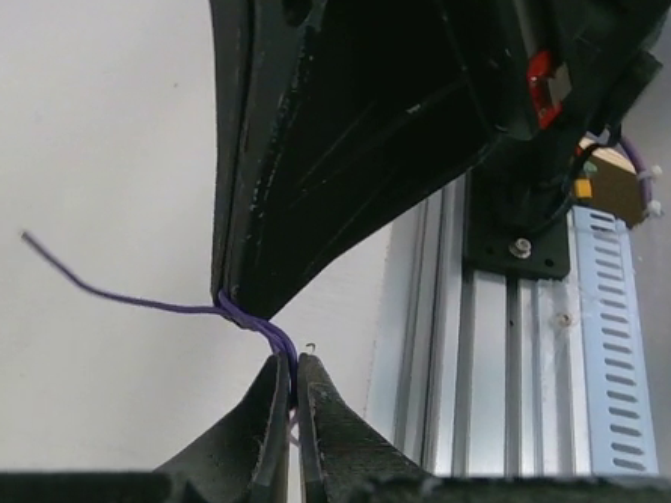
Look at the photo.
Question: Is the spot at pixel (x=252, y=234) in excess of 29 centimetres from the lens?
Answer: no

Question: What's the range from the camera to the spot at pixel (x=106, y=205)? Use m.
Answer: 0.386 metres or so.

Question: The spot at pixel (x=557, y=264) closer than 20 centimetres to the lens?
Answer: no

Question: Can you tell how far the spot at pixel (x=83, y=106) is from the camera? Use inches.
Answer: Maybe 17.2 inches.

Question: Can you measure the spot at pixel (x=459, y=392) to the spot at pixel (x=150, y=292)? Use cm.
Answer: I'd say 19.4 centimetres.

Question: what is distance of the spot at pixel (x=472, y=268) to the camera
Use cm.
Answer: Its depth is about 39.9 centimetres.

